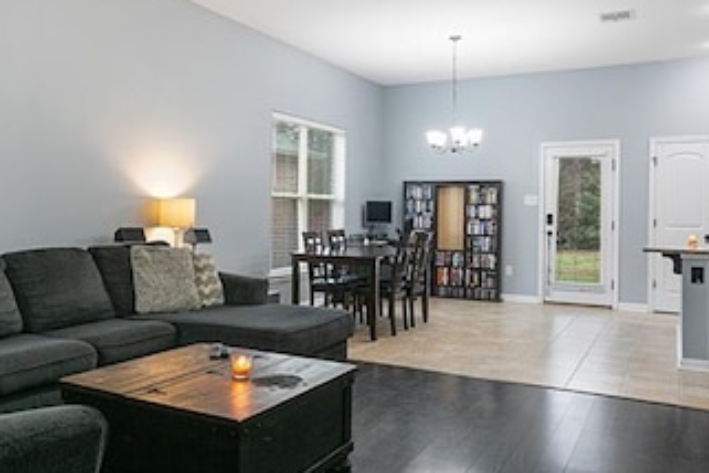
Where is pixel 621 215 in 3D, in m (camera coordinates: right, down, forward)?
(3.29, -0.28, 8.09)

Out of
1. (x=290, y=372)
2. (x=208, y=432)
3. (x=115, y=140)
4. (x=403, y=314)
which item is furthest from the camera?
(x=403, y=314)

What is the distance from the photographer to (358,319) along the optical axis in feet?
22.5

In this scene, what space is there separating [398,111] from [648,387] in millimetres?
5691

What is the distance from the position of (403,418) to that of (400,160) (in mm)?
5967

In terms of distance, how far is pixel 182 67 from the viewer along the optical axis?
534cm

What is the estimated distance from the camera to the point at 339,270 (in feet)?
22.8

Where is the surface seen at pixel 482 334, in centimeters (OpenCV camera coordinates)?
(122, 94, 628)

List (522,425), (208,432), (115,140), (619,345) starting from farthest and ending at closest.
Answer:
1. (619,345)
2. (115,140)
3. (522,425)
4. (208,432)

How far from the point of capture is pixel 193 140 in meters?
5.48

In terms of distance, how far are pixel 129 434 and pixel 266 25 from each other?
15.4 feet

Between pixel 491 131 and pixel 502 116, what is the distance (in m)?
0.25

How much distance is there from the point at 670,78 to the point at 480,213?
2780mm

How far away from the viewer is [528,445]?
10.9 feet

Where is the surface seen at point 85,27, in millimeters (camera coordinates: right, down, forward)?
(-1971, -1525, 4393)

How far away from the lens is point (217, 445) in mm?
2265

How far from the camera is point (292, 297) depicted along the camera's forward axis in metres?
6.55

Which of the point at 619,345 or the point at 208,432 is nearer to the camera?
the point at 208,432

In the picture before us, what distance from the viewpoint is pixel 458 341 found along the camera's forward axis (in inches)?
233

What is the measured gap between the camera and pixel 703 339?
5066mm

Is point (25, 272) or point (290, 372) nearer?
point (290, 372)

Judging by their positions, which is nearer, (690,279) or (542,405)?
(542,405)

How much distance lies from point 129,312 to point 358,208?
485 cm
